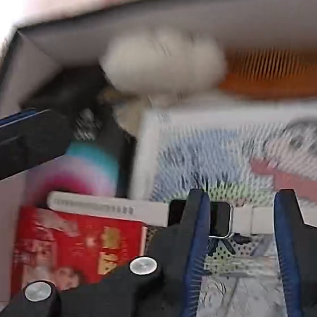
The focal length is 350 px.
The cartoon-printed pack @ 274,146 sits 20.5cm from the camera.
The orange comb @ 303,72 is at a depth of 21.2cm.
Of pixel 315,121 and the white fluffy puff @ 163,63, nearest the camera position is pixel 315,121.
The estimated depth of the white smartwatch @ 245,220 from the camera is 20.2cm.
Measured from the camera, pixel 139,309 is 7.6cm away.
